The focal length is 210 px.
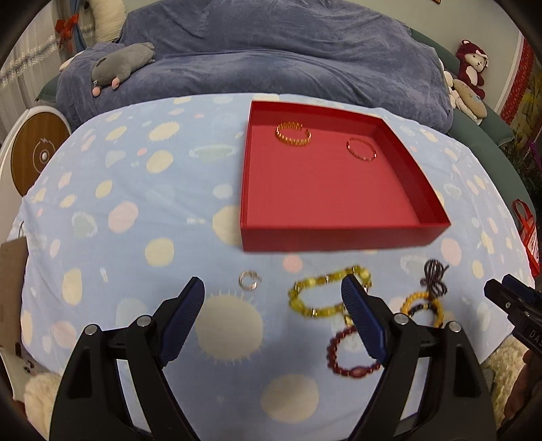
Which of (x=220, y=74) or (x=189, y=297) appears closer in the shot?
(x=189, y=297)

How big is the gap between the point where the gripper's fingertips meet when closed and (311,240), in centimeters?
6.6

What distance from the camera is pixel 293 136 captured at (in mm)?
320

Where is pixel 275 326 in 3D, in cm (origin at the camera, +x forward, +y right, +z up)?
(16.5, 0.4, -9.3)

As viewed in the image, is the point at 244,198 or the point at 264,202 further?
the point at 264,202

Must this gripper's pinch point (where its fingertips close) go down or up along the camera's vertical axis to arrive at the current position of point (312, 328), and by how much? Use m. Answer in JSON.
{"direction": "down", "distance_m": 0.061}

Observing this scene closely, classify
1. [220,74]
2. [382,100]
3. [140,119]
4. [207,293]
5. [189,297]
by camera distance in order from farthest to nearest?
[382,100] → [220,74] → [140,119] → [207,293] → [189,297]

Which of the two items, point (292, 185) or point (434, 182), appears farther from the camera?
point (434, 182)

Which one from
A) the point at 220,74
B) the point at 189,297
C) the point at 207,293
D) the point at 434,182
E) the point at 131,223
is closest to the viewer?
the point at 189,297

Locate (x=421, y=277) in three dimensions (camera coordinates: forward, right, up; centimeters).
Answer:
(19.6, 17.9, -6.9)

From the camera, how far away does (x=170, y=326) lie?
6.9 centimetres

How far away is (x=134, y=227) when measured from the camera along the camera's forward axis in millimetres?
207

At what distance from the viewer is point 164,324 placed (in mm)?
68

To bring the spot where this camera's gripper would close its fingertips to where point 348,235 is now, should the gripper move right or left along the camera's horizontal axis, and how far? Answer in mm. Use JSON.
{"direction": "right", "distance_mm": 70}

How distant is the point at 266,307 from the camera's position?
0.17 meters

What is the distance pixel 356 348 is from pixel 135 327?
0.18 meters

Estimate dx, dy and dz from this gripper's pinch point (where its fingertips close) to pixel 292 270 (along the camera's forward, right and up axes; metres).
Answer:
(0.066, 0.021, -0.014)

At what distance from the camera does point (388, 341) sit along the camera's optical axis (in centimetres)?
6.1

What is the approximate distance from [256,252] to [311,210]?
0.270ft

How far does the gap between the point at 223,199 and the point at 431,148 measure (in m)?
0.49

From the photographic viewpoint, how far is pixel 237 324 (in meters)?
0.16

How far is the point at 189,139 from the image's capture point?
0.30m

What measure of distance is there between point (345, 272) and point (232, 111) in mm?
349

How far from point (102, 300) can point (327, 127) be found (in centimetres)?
41.5

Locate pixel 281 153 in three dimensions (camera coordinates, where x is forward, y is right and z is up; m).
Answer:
(0.292, 0.015, 0.096)

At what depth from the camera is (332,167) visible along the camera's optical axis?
0.934 ft

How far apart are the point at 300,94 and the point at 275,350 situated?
0.89m
